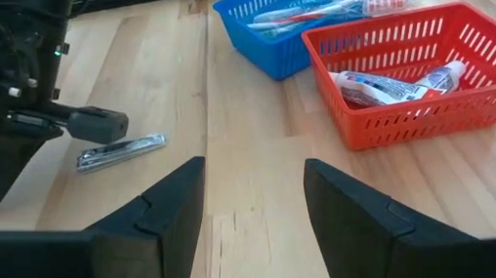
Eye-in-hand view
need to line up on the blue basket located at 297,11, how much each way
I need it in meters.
Right by 0.058 metres; up by 0.041 metres.
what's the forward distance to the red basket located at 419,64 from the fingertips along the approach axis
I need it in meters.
0.215 metres.
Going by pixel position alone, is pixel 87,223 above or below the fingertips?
Below.
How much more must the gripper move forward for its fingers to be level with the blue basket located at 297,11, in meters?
0.252 metres.
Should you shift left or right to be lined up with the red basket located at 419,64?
Right.
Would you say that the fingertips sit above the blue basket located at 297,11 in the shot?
No.
